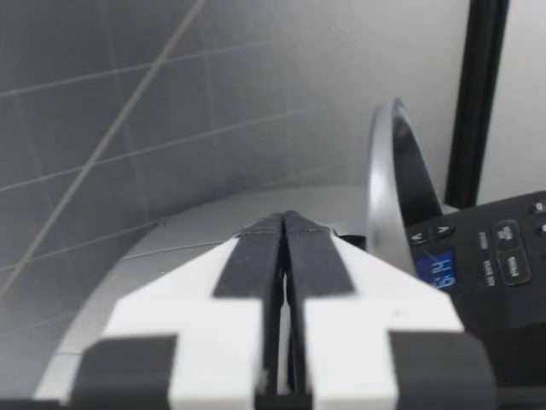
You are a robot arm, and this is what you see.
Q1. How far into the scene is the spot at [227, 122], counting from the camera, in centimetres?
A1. 33.1

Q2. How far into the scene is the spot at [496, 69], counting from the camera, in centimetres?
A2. 39.3

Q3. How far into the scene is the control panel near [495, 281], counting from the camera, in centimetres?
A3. 20.2

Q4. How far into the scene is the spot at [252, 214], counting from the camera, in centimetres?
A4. 31.0

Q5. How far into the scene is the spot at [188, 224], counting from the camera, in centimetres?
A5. 30.8

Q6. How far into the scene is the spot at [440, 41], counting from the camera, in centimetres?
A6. 37.9

